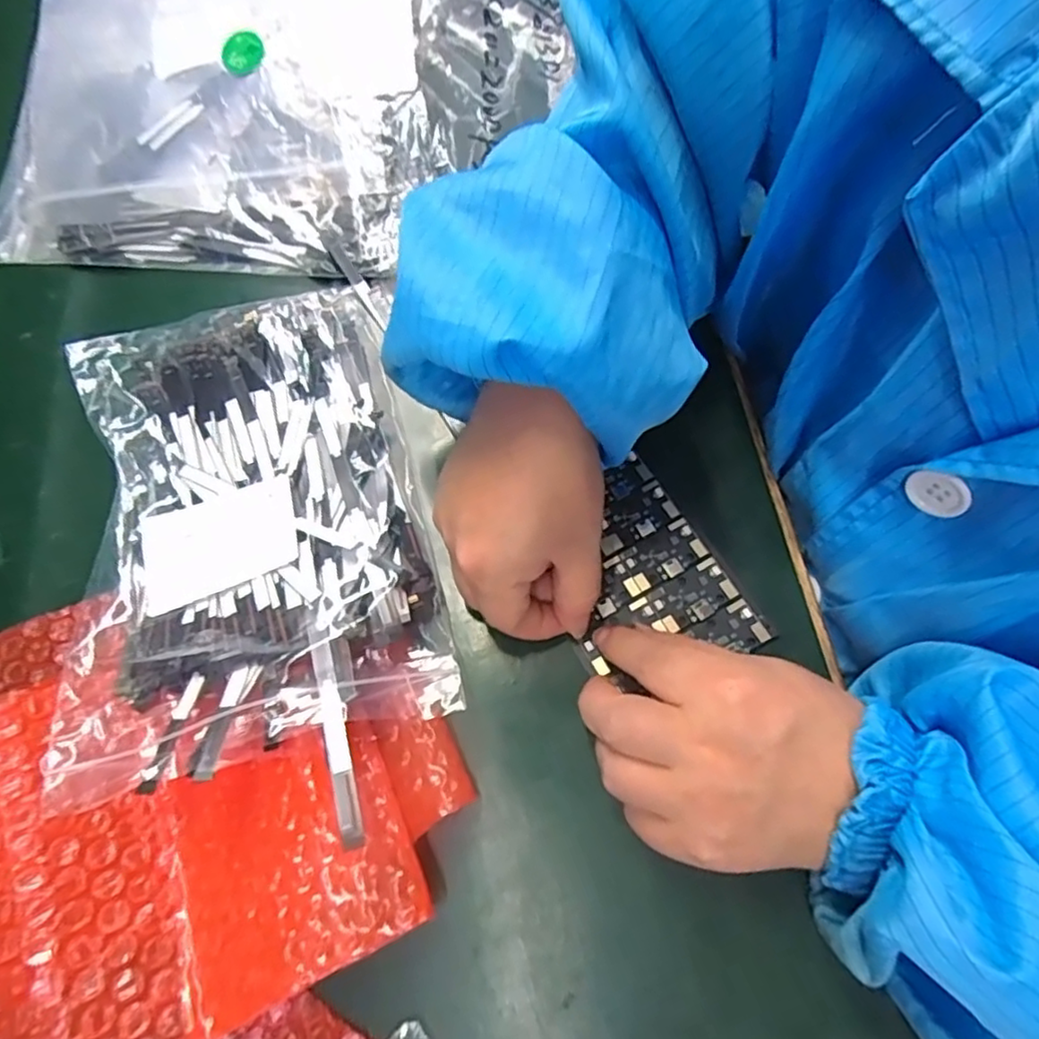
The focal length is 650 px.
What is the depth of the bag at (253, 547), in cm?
28.8
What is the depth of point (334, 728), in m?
0.226
